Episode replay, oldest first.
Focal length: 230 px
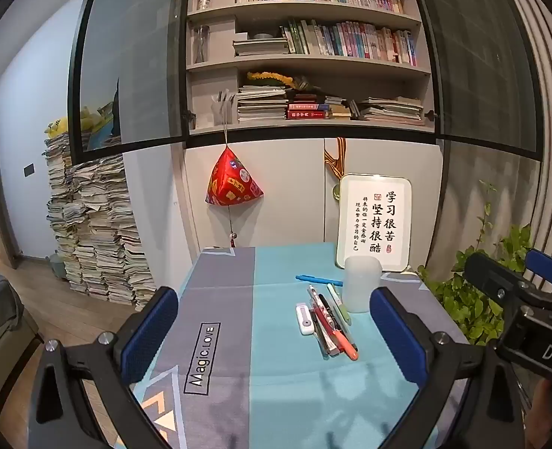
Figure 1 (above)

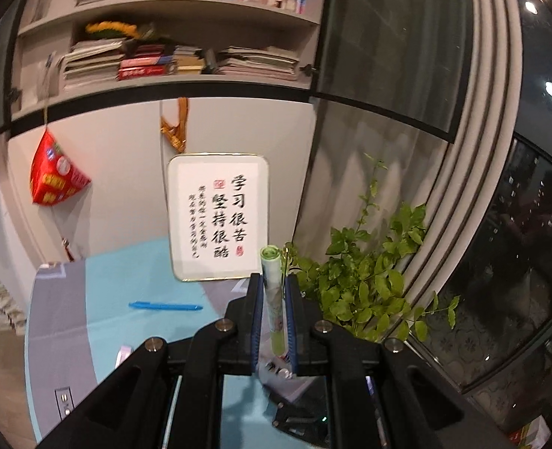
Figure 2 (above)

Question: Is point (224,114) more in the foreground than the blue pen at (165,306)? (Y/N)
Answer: N

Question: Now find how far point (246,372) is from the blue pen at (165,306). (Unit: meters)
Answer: 0.361m

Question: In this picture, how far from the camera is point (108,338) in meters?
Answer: 0.281m

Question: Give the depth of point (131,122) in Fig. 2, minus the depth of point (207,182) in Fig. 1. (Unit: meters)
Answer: -0.350m

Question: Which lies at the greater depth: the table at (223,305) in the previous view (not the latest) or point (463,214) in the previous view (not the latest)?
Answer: point (463,214) in the previous view (not the latest)

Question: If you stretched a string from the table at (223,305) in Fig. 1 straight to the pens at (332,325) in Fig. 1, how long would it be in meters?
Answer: 0.228m

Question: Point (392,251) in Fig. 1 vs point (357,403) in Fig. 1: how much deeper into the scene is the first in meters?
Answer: 0.288m

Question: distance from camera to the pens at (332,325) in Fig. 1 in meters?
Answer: 0.379m

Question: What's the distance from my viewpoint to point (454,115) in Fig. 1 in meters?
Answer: 0.638m

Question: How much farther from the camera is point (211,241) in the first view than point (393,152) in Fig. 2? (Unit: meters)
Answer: 0.302m

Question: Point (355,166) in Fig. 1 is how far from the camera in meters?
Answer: 0.799m

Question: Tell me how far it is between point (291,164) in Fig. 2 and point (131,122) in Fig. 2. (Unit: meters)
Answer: 0.579m

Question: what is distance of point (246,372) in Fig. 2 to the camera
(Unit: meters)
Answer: 0.067m

